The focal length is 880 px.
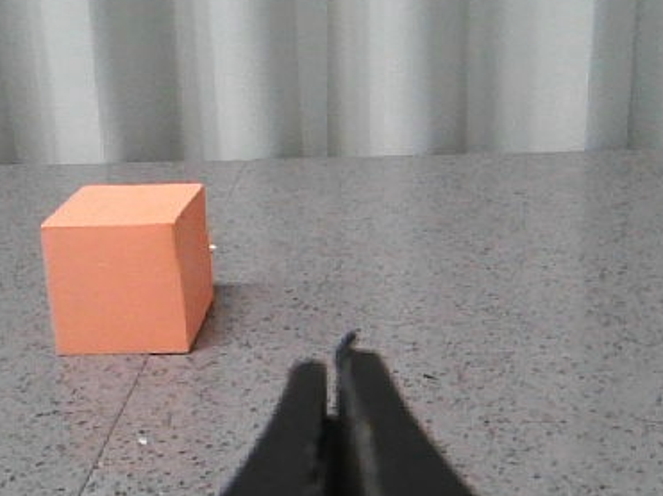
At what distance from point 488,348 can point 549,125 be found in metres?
0.354

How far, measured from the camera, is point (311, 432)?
93 mm

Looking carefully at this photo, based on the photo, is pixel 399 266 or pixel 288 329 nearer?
pixel 288 329

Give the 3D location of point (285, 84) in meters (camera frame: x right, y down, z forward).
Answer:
(-0.037, -0.131, 0.697)

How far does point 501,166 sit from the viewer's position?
66.5 centimetres

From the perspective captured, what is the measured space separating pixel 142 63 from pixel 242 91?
0.089 metres

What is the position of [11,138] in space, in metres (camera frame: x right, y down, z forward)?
(-0.274, -0.094, 0.747)

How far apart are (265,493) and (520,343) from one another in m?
0.327

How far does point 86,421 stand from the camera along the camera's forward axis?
347 mm

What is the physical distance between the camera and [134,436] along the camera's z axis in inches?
13.26

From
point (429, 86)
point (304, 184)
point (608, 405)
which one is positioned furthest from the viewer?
point (429, 86)

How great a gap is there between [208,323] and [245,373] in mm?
55

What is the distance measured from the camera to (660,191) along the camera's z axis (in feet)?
1.954

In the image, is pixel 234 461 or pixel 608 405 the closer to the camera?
pixel 234 461

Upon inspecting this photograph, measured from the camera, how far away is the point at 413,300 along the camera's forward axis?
0.443 meters

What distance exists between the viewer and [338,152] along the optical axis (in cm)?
72.6

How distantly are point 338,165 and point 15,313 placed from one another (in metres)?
0.306

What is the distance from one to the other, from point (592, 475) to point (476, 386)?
2.64 inches

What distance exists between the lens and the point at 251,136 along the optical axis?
705 mm

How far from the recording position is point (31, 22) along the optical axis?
0.692 meters

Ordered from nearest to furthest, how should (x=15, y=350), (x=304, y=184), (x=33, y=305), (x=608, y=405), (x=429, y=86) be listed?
(x=608, y=405) → (x=15, y=350) → (x=33, y=305) → (x=304, y=184) → (x=429, y=86)

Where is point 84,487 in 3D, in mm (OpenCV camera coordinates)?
(-84, 82, 308)

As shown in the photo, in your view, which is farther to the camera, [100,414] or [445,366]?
[445,366]
